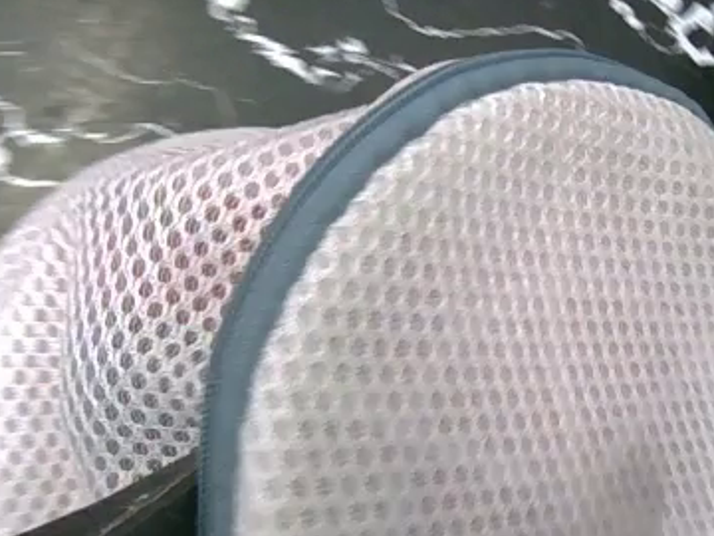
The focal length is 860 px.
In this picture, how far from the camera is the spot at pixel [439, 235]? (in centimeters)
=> Around 14.1 cm.
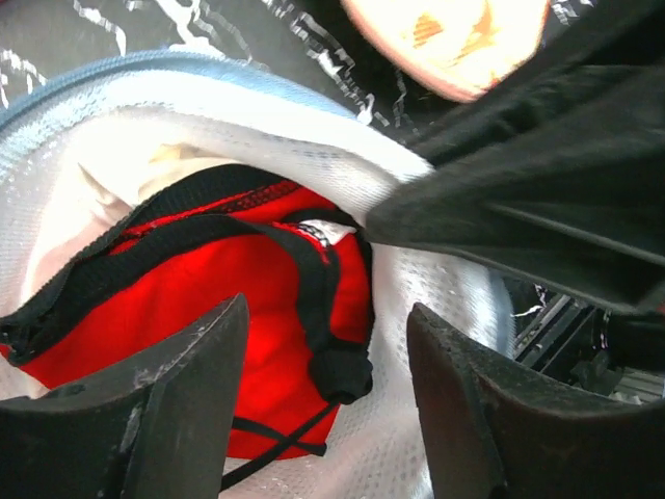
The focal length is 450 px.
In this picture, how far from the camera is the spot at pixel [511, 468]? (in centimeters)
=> Around 6.1 cm.
